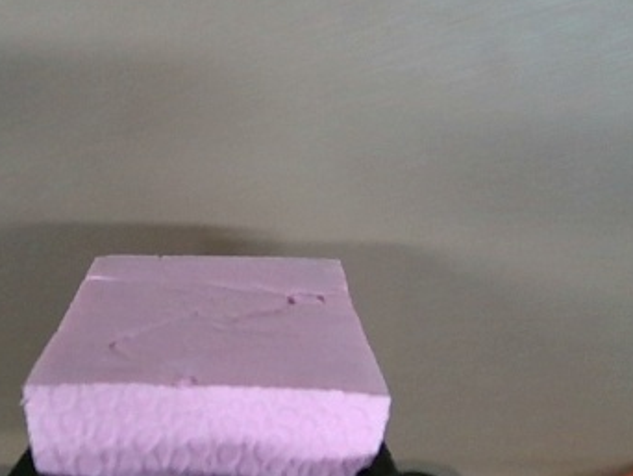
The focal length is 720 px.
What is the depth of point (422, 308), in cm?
23.2
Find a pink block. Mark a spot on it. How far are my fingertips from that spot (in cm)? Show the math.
Where the fingertips would meet: at (214, 417), depth ~ 16.4 cm
Pink block: at (206, 395), depth ~ 11.4 cm
Ahead = object depth - fingertip depth = 11.4 - 16.4 = -5.0 cm
Right of the fingertips ~ 0.2 cm
Down from the fingertips ~ -2.2 cm
Total distance = sqrt(ahead**2 + right**2 + down**2) = sqrt((-5.0)**2 + 0.2**2 + (-2.2)**2) = 5.5 cm
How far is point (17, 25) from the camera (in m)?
0.21
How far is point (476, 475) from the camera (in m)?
0.24
